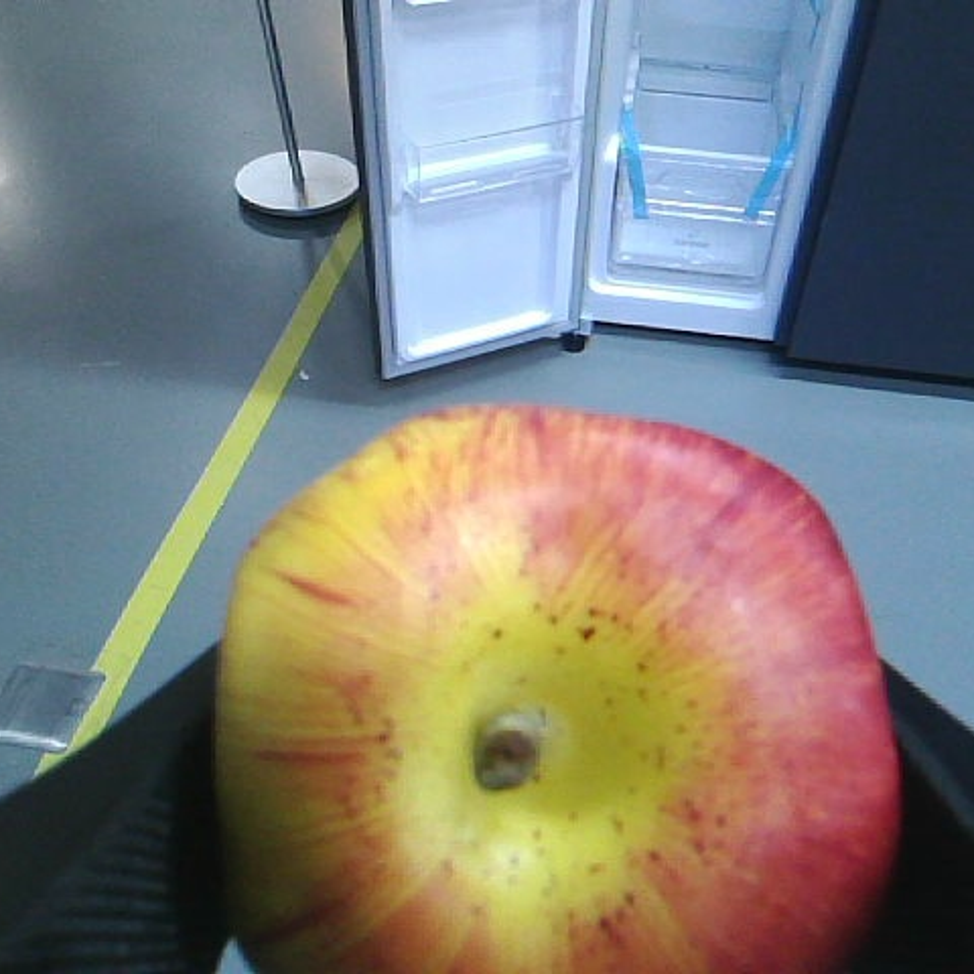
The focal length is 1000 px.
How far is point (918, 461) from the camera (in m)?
1.70
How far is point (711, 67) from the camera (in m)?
2.01
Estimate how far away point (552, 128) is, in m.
1.54
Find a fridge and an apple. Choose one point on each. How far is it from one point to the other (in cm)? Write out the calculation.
Fridge: pixel (581, 163), depth ≈ 159.6 cm
Apple: pixel (554, 711), depth ≈ 9.2 cm
Offset in the image plane ≈ 49.3 cm
Depth offset = 159.6 − 9.2 = 150.4 cm
Total distance = √(offset in the image plane² + depth offset²) = √(49.3² + 150.4²) = 158.3 cm
